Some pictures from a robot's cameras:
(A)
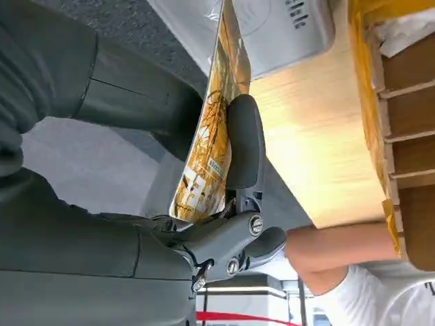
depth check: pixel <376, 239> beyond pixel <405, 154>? yes
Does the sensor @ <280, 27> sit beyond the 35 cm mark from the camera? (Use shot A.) no
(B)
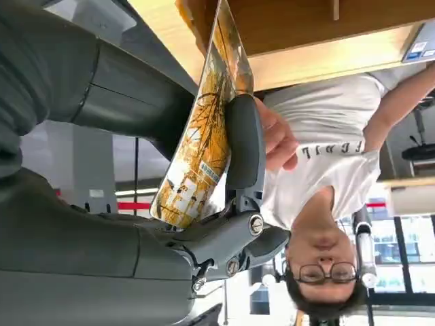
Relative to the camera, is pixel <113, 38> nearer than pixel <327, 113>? no
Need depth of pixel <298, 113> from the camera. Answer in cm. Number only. 82.6
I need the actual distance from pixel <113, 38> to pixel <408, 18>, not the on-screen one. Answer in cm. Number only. 147.1
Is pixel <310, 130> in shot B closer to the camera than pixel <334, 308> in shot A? no
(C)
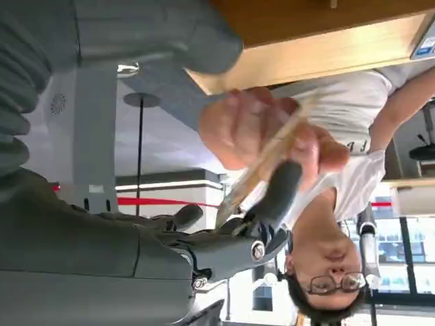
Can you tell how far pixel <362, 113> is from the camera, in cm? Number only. 80.5
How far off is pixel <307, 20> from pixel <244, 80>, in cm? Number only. 37.2
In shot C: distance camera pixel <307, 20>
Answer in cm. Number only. 18.3
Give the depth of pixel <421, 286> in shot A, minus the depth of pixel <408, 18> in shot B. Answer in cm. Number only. 42.3
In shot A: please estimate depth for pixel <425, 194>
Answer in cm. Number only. 21.4
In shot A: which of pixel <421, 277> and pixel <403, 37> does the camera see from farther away pixel <421, 277>
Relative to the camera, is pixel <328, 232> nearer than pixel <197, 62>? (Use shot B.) no
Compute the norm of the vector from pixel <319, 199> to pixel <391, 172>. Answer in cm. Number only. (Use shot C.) 186.2
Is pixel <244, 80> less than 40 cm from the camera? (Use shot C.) no
